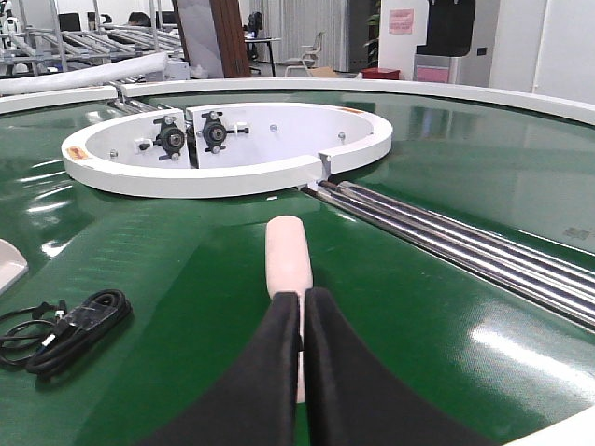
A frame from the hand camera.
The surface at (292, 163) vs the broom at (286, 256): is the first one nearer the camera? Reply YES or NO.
NO.
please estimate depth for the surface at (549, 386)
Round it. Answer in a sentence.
The depth of the surface at (549, 386) is 34 cm.
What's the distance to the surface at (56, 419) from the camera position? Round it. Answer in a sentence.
Measured from the camera, the surface at (56, 419) is 32 cm away.
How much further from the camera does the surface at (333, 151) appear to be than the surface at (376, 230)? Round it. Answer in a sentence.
The surface at (333, 151) sits deeper in the scene than the surface at (376, 230), by 18 cm.
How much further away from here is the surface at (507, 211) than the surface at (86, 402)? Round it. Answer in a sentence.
The camera's distance to the surface at (507, 211) is greater than its distance to the surface at (86, 402) by 30 cm.
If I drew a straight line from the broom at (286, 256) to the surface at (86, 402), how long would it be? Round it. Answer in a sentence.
distance from the broom at (286, 256) to the surface at (86, 402) is roughly 18 cm
